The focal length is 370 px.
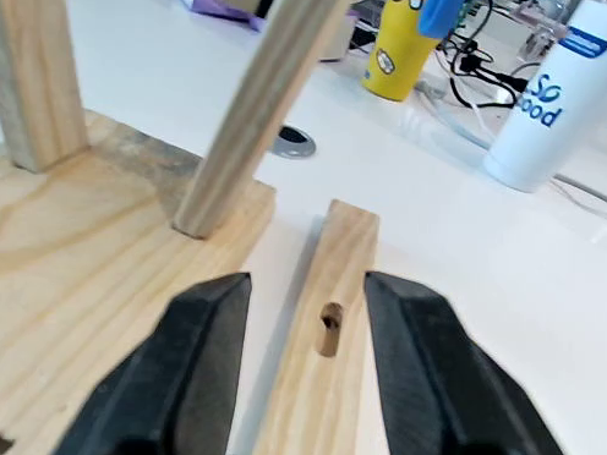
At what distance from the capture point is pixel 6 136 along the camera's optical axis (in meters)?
0.175

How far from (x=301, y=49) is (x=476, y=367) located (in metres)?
0.113

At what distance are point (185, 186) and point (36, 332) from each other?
0.105m

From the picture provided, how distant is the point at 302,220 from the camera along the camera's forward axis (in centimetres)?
25.4

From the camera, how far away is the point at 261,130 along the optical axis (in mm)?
148

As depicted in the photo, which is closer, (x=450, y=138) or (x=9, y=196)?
(x=9, y=196)

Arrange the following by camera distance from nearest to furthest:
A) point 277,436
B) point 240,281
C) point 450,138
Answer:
point 240,281 → point 277,436 → point 450,138

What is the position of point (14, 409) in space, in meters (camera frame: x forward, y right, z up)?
(0.104, -0.087, -0.054)

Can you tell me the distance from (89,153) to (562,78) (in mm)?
383

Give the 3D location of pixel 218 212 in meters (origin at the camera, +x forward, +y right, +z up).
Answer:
(0.172, -0.039, 0.007)

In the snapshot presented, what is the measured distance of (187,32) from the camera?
0.477 meters

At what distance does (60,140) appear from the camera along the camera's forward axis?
18.9 cm

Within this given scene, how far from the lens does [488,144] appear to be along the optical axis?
48.1 centimetres

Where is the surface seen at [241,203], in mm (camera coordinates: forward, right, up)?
(213, -35, 13)

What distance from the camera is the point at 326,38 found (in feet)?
0.448

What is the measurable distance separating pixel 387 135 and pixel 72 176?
0.321 m

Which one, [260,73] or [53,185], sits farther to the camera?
[53,185]

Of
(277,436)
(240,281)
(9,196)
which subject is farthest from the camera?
(9,196)

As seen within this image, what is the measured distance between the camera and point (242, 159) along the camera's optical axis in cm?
15.6

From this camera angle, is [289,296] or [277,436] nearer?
[277,436]

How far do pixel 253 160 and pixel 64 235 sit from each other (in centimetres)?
8.7

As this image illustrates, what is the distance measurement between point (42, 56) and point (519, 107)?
15.79 inches

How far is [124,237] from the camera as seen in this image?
0.167 meters
